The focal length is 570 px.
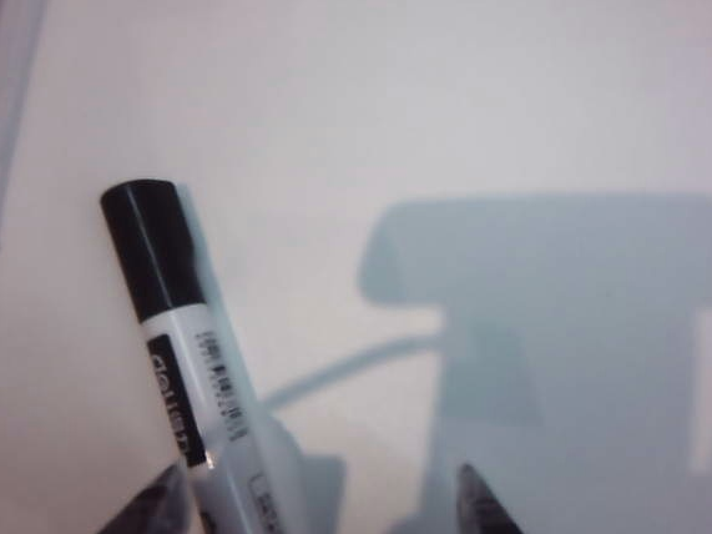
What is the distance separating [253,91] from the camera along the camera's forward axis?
139 millimetres

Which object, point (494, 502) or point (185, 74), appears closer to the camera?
point (494, 502)

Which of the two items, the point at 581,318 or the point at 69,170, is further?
the point at 69,170

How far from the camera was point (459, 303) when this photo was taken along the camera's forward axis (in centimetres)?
12.5

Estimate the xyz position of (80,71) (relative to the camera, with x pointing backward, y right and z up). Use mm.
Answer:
(-148, -71, 50)

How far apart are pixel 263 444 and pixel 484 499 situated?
59mm

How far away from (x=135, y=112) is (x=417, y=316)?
87 mm

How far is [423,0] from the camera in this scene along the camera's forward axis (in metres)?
0.13

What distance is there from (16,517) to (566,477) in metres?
0.13

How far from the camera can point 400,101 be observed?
0.13 m

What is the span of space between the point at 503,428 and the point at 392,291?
38 mm

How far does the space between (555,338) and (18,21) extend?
0.497 ft

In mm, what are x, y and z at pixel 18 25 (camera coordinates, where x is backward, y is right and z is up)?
(-145, -85, 61)

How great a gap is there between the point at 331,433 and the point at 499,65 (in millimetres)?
92

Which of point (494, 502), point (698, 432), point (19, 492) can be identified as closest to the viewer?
point (494, 502)

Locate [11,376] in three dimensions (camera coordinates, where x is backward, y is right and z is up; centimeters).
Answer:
(-14.3, -8.5, -2.7)

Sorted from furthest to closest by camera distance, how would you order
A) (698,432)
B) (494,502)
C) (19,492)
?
1. (19,492)
2. (698,432)
3. (494,502)

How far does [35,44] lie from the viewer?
14.9cm

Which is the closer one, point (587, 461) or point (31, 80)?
point (587, 461)

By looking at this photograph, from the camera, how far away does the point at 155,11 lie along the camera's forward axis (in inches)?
5.78

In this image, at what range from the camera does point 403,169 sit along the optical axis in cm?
13.0

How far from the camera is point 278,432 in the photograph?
0.425 ft

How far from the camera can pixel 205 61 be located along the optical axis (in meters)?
0.14
